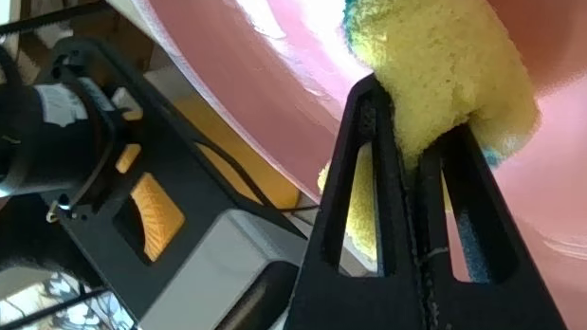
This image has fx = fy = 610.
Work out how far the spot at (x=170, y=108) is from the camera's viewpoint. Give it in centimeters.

About 50.3 cm from the camera.

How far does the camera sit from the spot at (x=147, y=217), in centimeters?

About 50.0 cm from the camera.

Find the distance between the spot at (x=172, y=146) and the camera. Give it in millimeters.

It's roughly 486 mm from the lens.

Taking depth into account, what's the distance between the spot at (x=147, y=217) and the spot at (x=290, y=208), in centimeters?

Somewhere around 11.5 cm.

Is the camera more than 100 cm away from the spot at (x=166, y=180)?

No.

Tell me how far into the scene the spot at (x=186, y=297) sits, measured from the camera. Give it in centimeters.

Somewhere near 47.9 cm.

